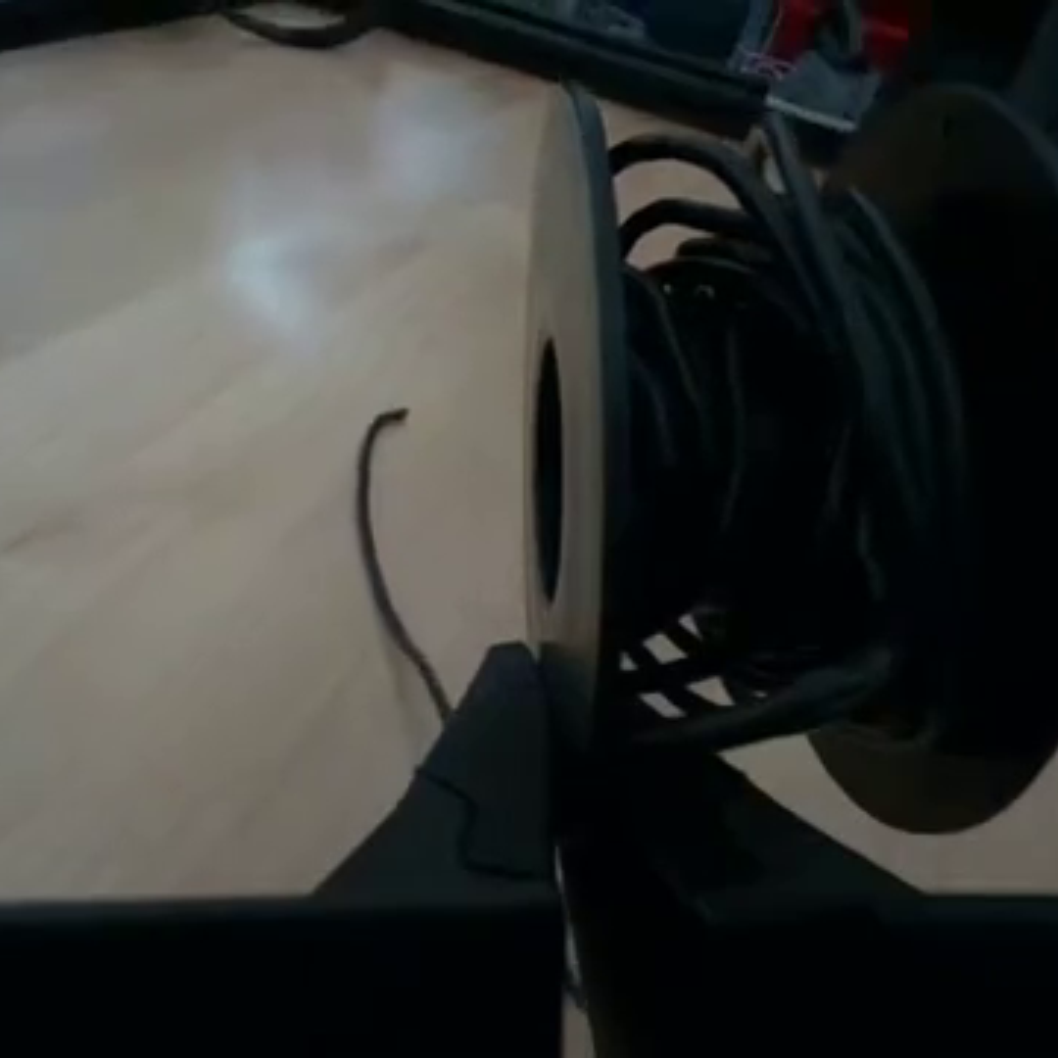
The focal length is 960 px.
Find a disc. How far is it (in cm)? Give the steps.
Location: (974, 189)
Endpoints: (964, 826), (987, 94)
Apparent size = √((987 − 964)² + (826 − 94)²) = 732 px
True size ≈ 6.1 cm
Distance from the camera = focal length × true size / apparent size = 960 × 6.1 / 732 = 8.0 cm
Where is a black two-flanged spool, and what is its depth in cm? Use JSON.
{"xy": [830, 415], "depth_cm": 8.1}
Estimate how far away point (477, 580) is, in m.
0.199
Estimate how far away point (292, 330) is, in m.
0.262
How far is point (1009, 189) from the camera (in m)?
0.077
